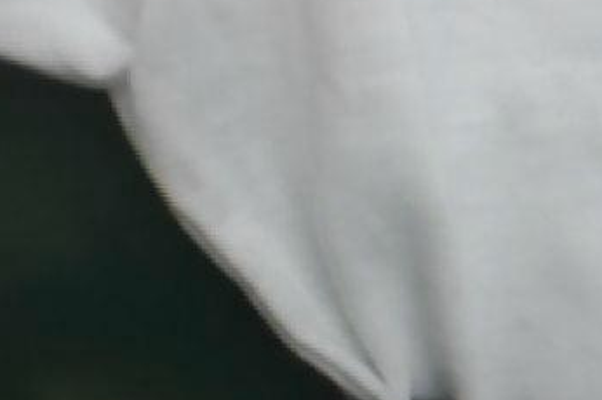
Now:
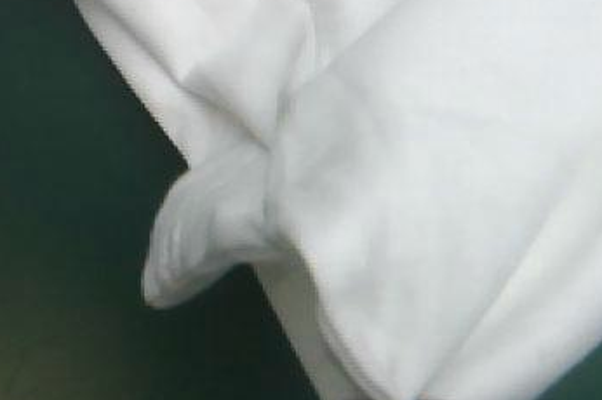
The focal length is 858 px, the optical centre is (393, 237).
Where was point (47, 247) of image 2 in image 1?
out of view
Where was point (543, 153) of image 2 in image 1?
out of view
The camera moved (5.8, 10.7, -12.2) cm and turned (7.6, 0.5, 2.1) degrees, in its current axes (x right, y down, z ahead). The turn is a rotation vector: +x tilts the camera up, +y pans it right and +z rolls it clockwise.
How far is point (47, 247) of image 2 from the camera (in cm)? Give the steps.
In image 1: out of view, so can't triangulate
Estimated depth ≈ 24.0 cm
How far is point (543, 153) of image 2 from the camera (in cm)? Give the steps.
In image 1: out of view, so can't triangulate
Estimated depth ≈ 21.6 cm
